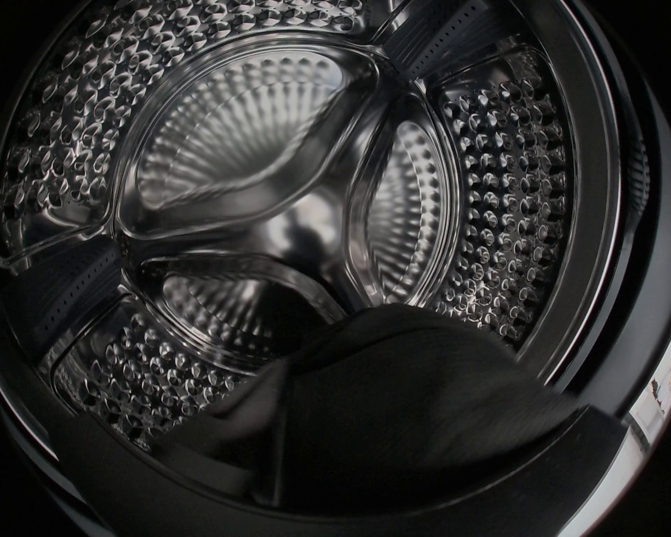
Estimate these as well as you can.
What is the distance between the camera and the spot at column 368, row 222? 20.9 centimetres.
